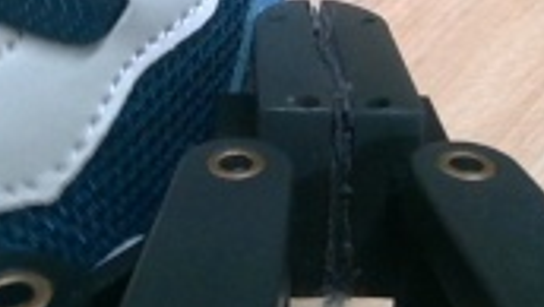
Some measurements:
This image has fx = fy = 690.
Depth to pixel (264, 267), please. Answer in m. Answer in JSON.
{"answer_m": 0.062}
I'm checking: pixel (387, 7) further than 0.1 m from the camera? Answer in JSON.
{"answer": true}
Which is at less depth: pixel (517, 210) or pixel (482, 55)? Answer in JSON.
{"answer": "pixel (517, 210)"}
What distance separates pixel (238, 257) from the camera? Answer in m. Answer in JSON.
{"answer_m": 0.063}
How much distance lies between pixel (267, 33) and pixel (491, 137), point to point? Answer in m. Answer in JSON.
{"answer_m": 0.077}
